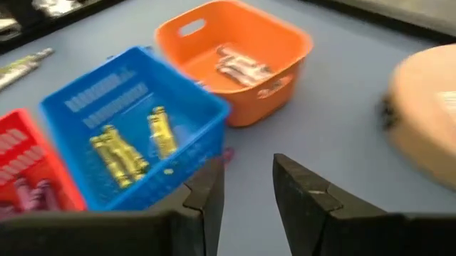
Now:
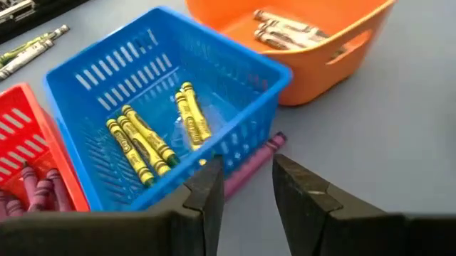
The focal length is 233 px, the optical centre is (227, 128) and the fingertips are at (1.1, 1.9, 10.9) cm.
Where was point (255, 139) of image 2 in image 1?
[209, 153]
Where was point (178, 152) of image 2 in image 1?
[152, 163]
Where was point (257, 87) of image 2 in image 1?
[209, 115]
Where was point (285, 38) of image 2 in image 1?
[238, 72]
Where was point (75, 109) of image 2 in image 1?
[65, 129]
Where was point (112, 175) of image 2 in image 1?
[98, 182]
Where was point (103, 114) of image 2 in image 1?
[87, 132]
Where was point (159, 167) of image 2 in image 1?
[136, 175]
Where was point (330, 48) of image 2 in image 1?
[261, 88]
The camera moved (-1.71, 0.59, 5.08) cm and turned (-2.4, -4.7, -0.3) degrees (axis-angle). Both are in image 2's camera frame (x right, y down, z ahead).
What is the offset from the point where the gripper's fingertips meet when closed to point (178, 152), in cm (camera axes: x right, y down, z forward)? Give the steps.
Match in image 1: (152, 163)
Lens distortion: small
Without the rotation = (152, 163) rotated by (2.4, 4.7, 0.3) degrees = (173, 152)
Disparity in x = 173 - 178 = -5 px, too small to triangulate
Depth by eye: about 17.4 cm
Right of the camera = (x - centre x) * depth / focal length = (178 - 227) * 17.4 / 233 = -3.7 cm
Down from the camera = (y - centre y) * depth / focal length = (152 - 128) * 17.4 / 233 = 1.8 cm
From the fingertips = (right, down, depth) - fingertips = (-3.7, 1.8, 17.4) - (1.1, 1.9, 10.9) = (-4.8, -0.1, 6.5) cm
Between the fingers? no
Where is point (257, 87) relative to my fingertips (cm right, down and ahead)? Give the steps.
Match in image 1: (209, 115)
Lens distortion: small
Without the rotation = (209, 115) rotated by (2.4, 4.7, 0.3) degrees = (228, 105)
Disparity in x = 228 - 257 = -29 px
Pixels from centre = 228 - 227 = 1 px
Depth = (focal length * move right - pixels from centre * move ahead) / disparity = (233 * (-1.71) - 1 * 5.08) / (-29) = (-398.43 - 5.08) / (-29) = -403.51 / (-29) = 13.9 cm
Right of the camera = (x - centre x) * depth / focal length = (257 - 227) * 13.9 / 233 = 1.8 cm
Down from the camera = (y - centre y) * depth / focal length = (87 - 128) * 13.9 / 233 = -2.4 cm
From the fingertips = (right, down, depth) - fingertips = (1.8, -2.4, 13.9) - (1.1, 1.9, 10.9) = (0.7, -4.3, 3.0) cm
Between the fingers? no
